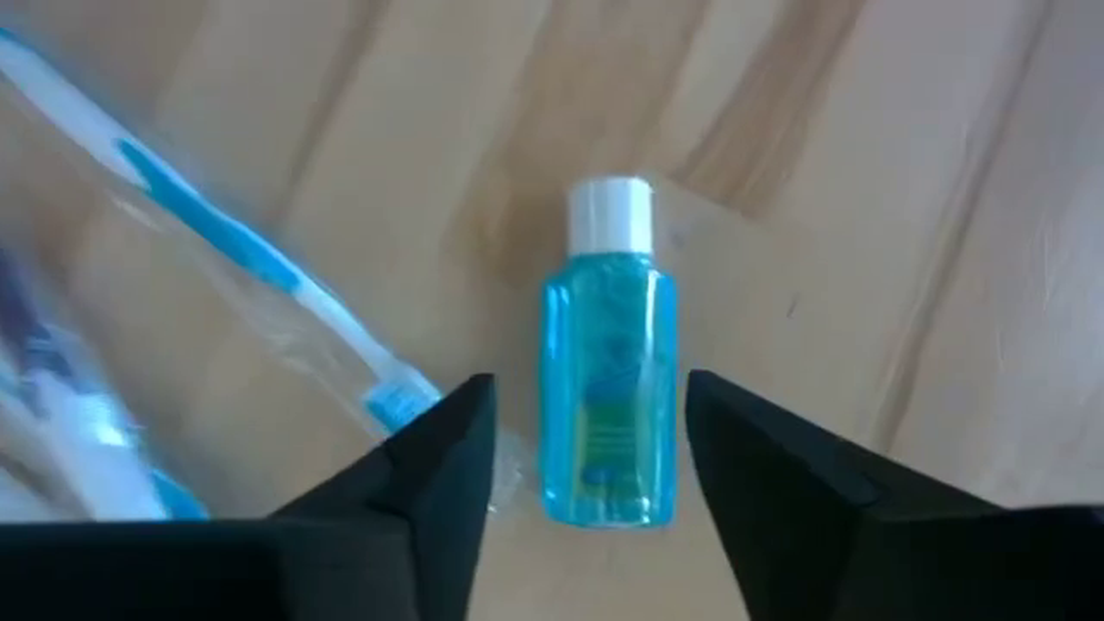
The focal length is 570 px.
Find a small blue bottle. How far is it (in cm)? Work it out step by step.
Pixel: (602, 388)
Edge pixels: (609, 176), (609, 526)
Size in the image = 526 − 176 = 350 px
Actual size ≈ 8.3 cm
Depth = focal length × actual size ÷ size in the image = 570 × 8.3 ÷ 350 = 13.5 cm
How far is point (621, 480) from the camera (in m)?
0.127
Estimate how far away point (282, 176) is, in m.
0.161
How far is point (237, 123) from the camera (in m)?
0.161
